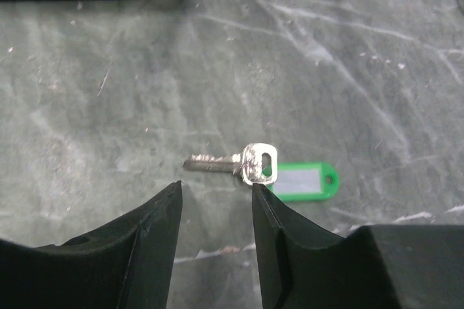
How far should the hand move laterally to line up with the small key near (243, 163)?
14 mm right
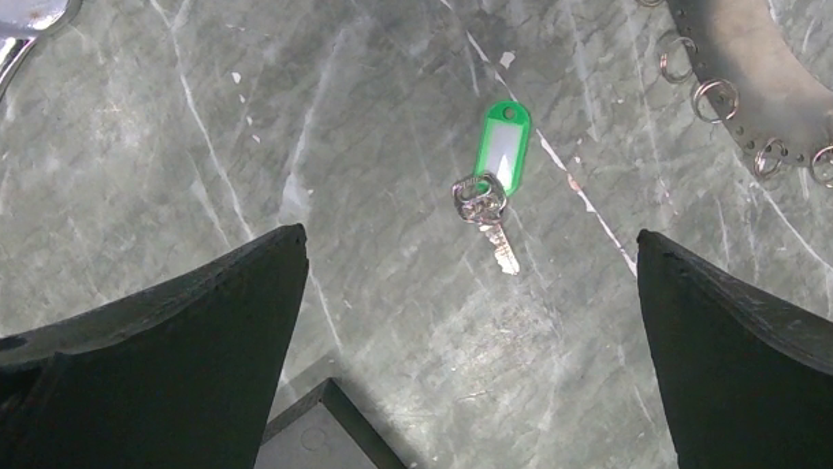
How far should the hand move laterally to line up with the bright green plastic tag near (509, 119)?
13 mm right
